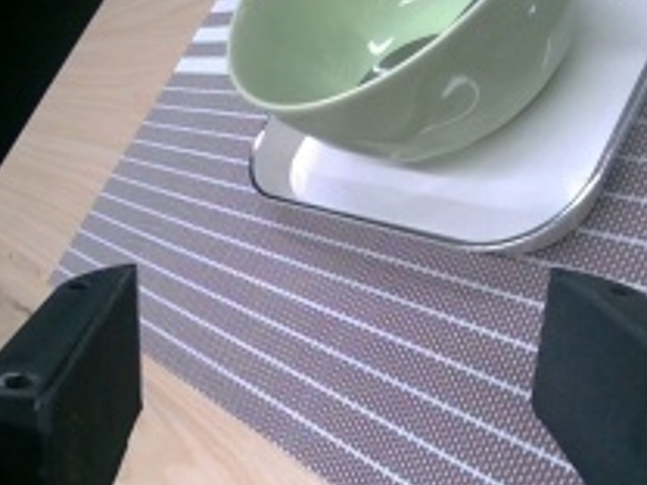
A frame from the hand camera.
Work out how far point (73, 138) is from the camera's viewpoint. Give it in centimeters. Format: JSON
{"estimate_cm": 47.5}
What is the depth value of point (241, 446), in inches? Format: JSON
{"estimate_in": 9.6}
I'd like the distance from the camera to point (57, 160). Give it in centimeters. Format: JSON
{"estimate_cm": 47.3}
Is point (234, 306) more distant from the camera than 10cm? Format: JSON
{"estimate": true}
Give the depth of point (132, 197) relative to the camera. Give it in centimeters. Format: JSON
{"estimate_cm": 37.9}
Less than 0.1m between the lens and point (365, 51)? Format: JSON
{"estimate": false}
